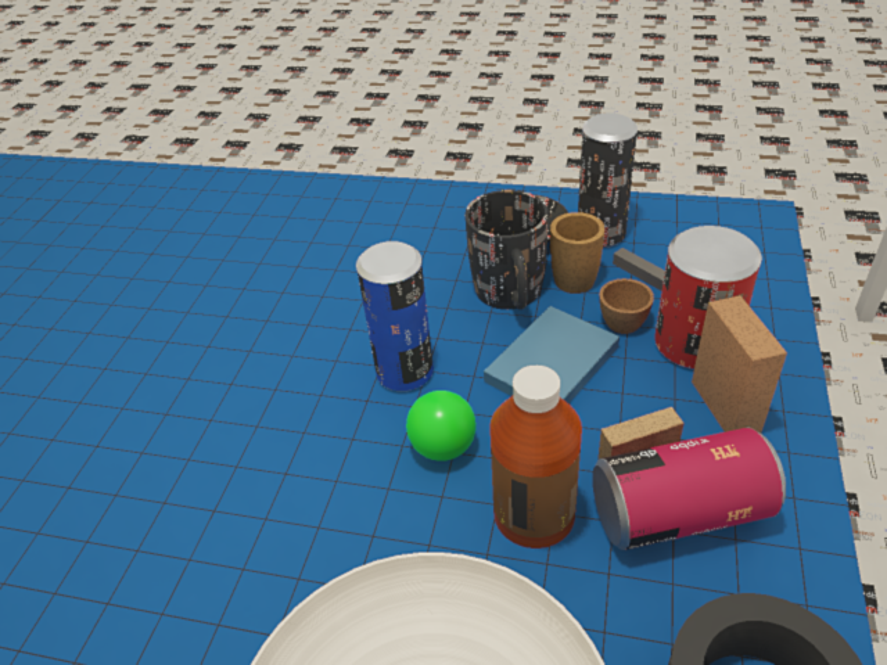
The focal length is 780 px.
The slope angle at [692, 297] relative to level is 90°.
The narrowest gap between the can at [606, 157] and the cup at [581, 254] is 3.3 centimeters.
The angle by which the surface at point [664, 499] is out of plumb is 50°.
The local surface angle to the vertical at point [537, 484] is 0°.
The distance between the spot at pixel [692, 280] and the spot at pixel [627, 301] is 12.3 centimeters.
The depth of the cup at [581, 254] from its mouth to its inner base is 6.5 centimeters.
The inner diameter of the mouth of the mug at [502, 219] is 7.2 centimeters.
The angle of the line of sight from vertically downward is 47°.
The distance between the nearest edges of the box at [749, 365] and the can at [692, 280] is 0.6 centimeters.
